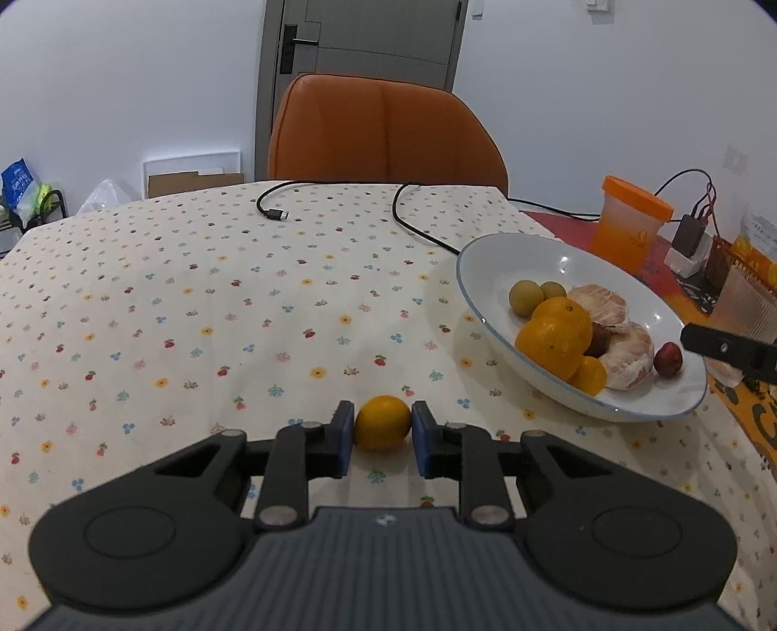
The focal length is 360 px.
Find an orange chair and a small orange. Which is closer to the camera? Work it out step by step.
Orange chair: pixel (384, 131), depth ≈ 56.6 cm
Small orange: pixel (382, 423), depth ≈ 13.7 cm
Comparison: 13.7 < 56.6
Answer: small orange
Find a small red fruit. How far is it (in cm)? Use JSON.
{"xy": [668, 359], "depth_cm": 19.0}
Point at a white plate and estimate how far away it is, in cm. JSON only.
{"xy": [486, 262], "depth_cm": 25.5}
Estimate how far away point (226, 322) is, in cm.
20.7
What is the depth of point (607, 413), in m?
0.147
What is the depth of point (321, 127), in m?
0.468
